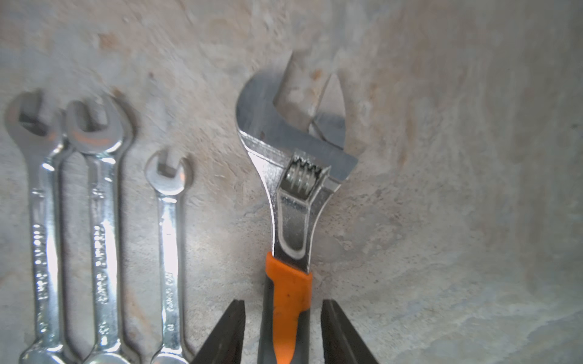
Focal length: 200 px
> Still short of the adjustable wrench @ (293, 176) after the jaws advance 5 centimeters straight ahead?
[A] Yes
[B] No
B
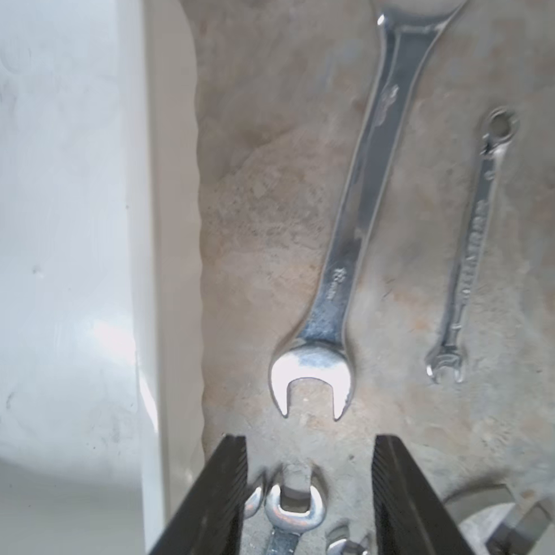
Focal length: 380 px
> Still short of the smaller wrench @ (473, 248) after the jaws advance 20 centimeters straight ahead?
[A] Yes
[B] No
B
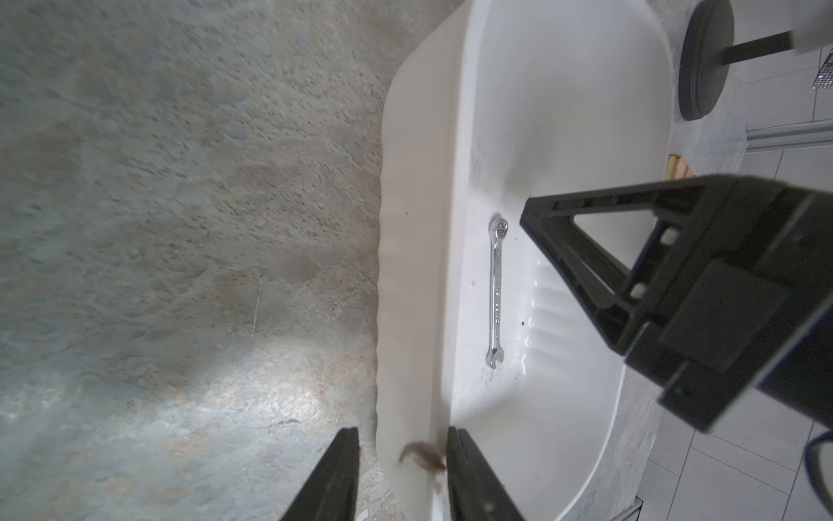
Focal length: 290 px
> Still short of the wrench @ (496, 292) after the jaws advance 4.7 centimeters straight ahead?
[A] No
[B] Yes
B
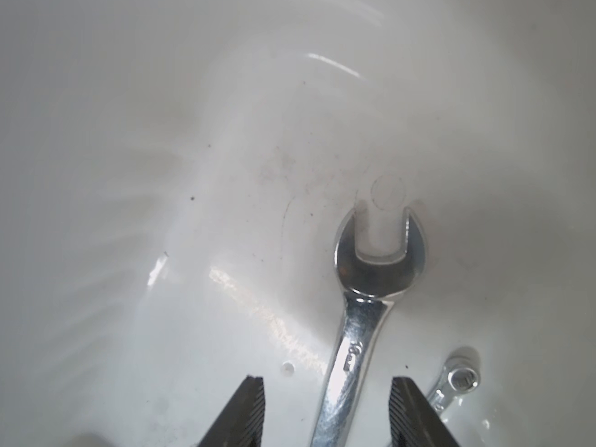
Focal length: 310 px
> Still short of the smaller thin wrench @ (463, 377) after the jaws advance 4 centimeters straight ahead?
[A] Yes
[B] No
B
